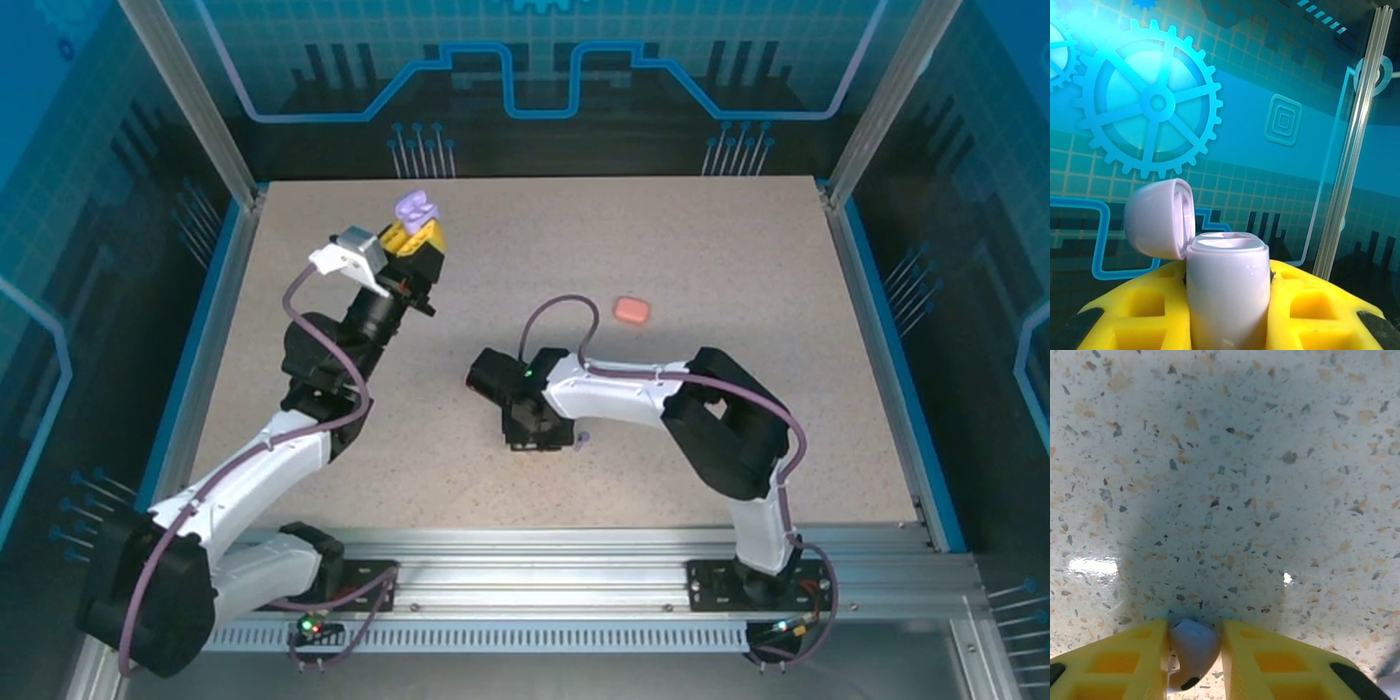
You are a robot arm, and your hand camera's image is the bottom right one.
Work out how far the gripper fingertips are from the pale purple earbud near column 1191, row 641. 1.1cm
